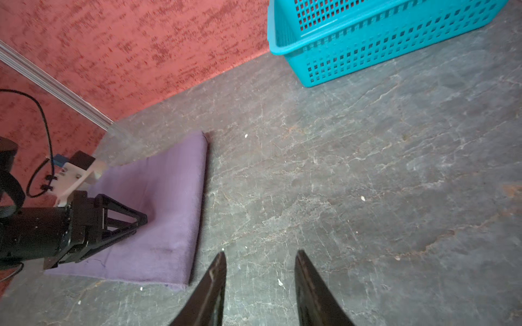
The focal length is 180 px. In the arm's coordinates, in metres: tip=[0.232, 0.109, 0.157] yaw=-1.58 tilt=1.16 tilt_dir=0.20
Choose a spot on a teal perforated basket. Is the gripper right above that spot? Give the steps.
Teal perforated basket: pixel (332, 37)
Going straight down, the gripper lands at: (317, 288)
Gap right in the image ~ 0.095 m
Gap up in the image ~ 0.286 m
Image right, in the arm's axes = (cos(yaw), sin(yaw)) = (cos(-1.58), sin(-1.58)) = (-0.009, -1.000)
Image up, in the arm's axes = (-sin(yaw), cos(yaw)) = (1.000, -0.009)
Move = gap right * image right + gap up * image up = 0.095 * (-0.009, -1.000) + 0.286 * (1.000, -0.009) = (0.285, -0.098) m
New position = tip + move = (0.232, 0.109) + (0.285, -0.098) = (0.517, 0.011) m
Distance to move = sqrt(0.285**2 + (-0.098)**2) = 0.301 m
Lined up (within 0.02 m)? 0.301 >= 0.02, so no
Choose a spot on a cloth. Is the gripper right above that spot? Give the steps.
Cloth: pixel (156, 185)
Going straight down, the gripper lands at: (317, 288)
Gap right in the image ~ -0.296 m
Gap up in the image ~ 0.176 m
Image right, in the arm's axes = (cos(yaw), sin(yaw)) = (cos(-1.58), sin(-1.58)) = (-0.009, -1.000)
Image up, in the arm's axes = (-sin(yaw), cos(yaw)) = (1.000, -0.009)
Move = gap right * image right + gap up * image up = -0.296 * (-0.009, -1.000) + 0.176 * (1.000, -0.009) = (0.179, 0.294) m
New position = tip + move = (0.232, 0.109) + (0.179, 0.294) = (0.411, 0.403) m
Distance to move = sqrt(0.179**2 + 0.294**2) = 0.344 m
Lined up (within 0.02 m)? 0.344 >= 0.02, so no
